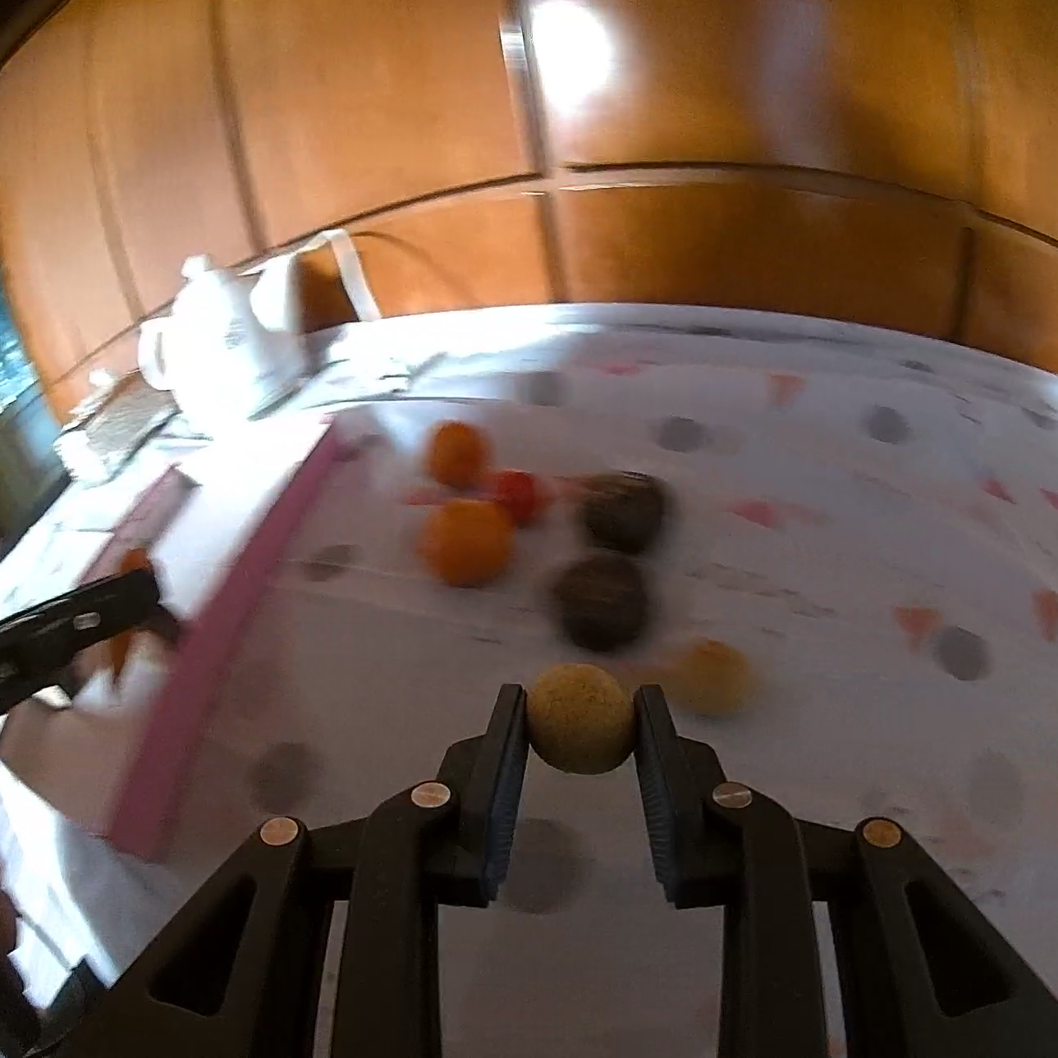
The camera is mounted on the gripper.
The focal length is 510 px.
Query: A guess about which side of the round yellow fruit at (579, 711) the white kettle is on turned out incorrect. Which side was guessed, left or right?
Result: right
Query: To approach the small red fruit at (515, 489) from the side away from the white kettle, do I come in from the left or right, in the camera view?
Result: right
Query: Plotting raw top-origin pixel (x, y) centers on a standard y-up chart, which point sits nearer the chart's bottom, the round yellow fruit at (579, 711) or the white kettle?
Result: the white kettle
